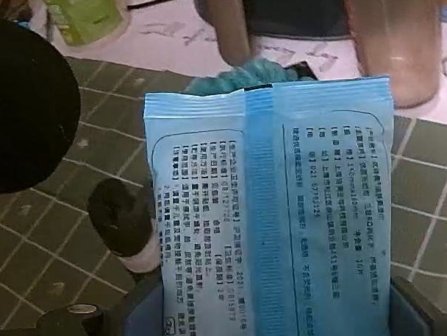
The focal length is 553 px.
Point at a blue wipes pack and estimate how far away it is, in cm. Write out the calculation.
Position in the image: (277, 233)
Edges: (162, 276), (390, 263)
Span in pixels = √((390 - 162)² + (276 - 263)²) = 228 px
True span ≈ 5.6 cm
Depth = focal length × true span / span in pixels = 553 × 5.6 / 228 = 13.6 cm
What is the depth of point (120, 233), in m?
0.346
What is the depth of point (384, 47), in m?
0.412
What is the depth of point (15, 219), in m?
0.475
